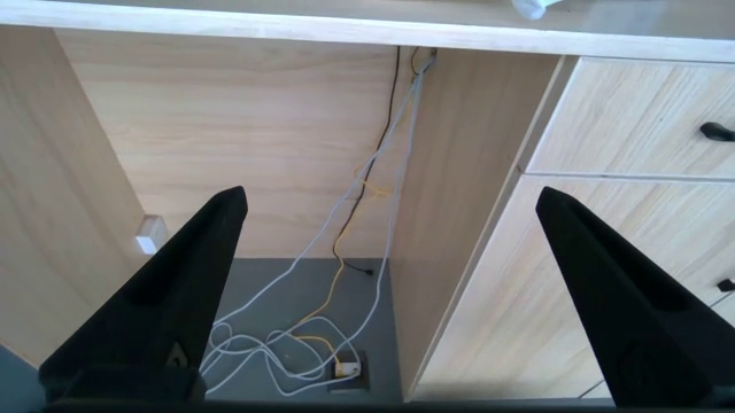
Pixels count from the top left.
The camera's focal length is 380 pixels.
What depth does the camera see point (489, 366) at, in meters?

0.794 m

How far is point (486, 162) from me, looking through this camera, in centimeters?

50.0 cm

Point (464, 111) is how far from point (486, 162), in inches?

4.8 in

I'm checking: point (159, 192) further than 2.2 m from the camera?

No

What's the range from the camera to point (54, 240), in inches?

30.9 in

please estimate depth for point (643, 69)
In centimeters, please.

32.9 cm

